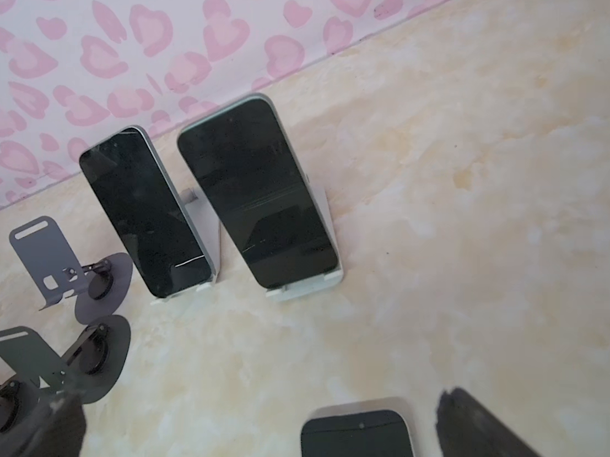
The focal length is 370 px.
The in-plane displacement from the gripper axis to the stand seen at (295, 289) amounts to 0.031 m right and 0.112 m down.
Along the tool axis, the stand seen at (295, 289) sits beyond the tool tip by 0.184 m.
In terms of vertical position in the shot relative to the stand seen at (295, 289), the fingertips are further down.
